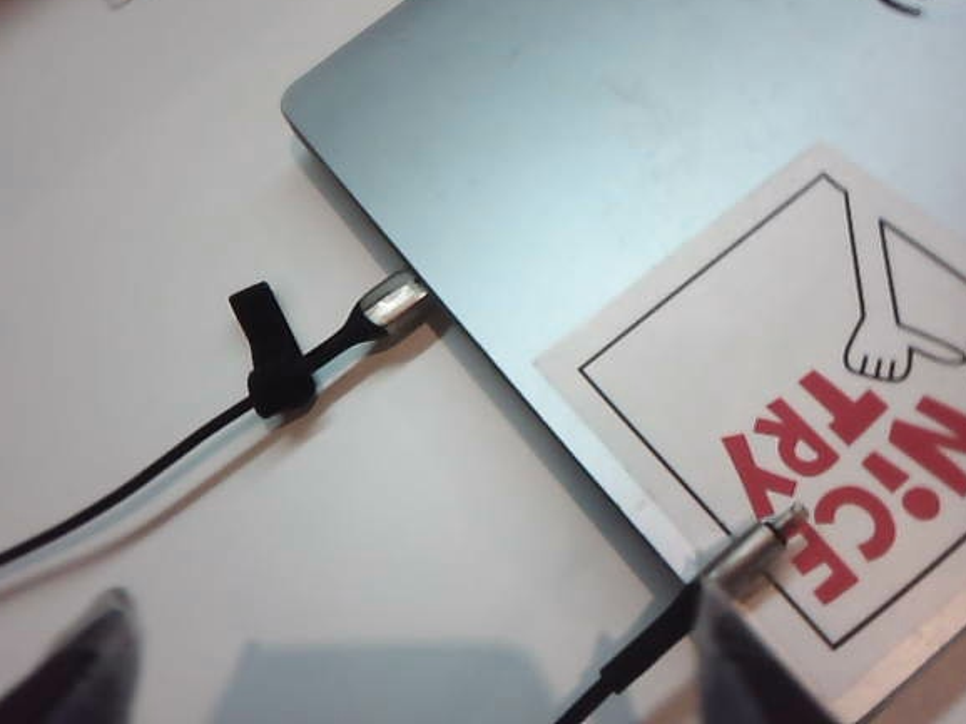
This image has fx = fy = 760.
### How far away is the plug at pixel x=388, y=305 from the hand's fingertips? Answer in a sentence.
The plug at pixel x=388, y=305 sits 12.3 centimetres from the gripper's fingertips.

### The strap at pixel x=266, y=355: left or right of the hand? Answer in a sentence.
The side of the gripper that the strap at pixel x=266, y=355 is on is the left.

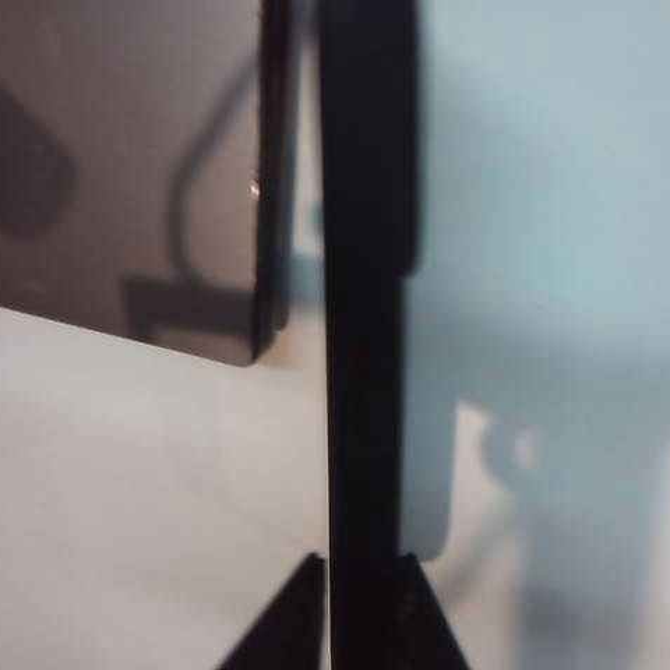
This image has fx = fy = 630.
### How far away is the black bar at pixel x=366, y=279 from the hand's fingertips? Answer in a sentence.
The black bar at pixel x=366, y=279 sits 8.1 centimetres from the gripper's fingertips.

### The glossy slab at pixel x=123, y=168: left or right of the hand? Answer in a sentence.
The side of the gripper that the glossy slab at pixel x=123, y=168 is on is the left.

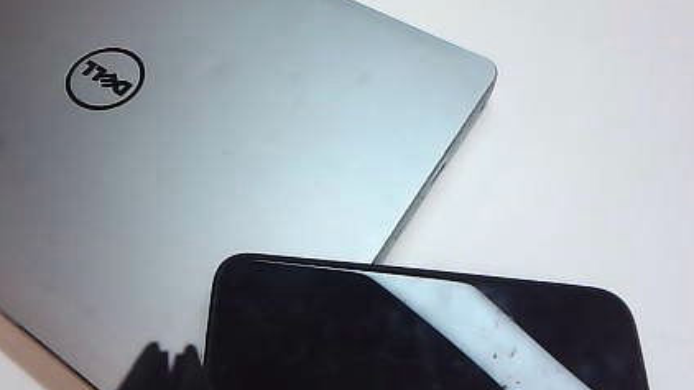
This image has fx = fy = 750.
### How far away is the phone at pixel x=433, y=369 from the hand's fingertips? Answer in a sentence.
The phone at pixel x=433, y=369 sits 20.6 centimetres from the gripper's fingertips.

